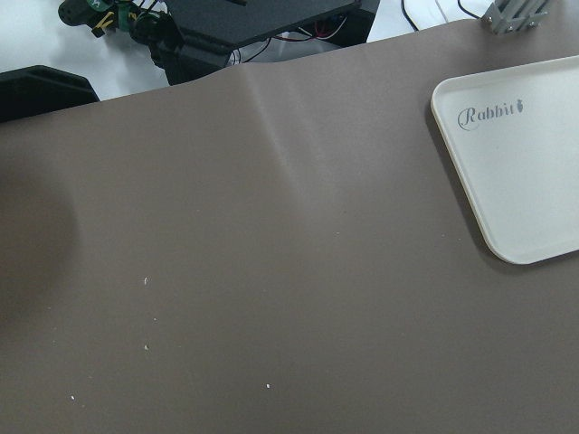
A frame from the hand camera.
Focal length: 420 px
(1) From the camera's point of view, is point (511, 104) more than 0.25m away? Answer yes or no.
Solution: yes
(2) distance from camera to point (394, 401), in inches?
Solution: 15.3in
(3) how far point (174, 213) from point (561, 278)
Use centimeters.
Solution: 41.1cm
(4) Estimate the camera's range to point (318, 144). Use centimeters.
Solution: 47.1cm
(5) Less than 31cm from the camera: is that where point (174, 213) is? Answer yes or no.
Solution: no
